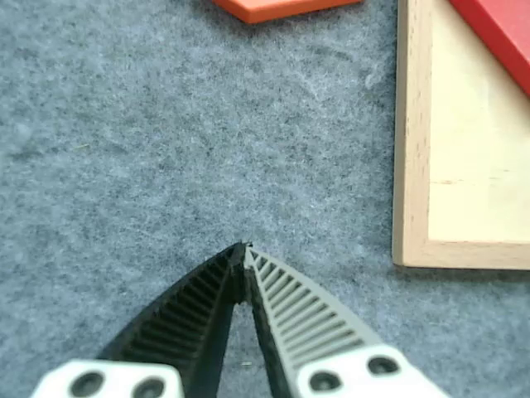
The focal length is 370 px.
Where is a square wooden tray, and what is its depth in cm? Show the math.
Pixel: (462, 173)
Edges: (461, 267), (466, 24)
Span in the image = sqrt((466 - 461)**2 + (267 - 24)**2) = 243 px
True span ~ 8.9 cm
Depth = focal length * true span / span in the image = 370 * 8.9 / 243 = 13.6 cm
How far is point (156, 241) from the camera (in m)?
0.128
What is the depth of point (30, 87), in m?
0.126
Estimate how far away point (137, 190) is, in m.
0.128
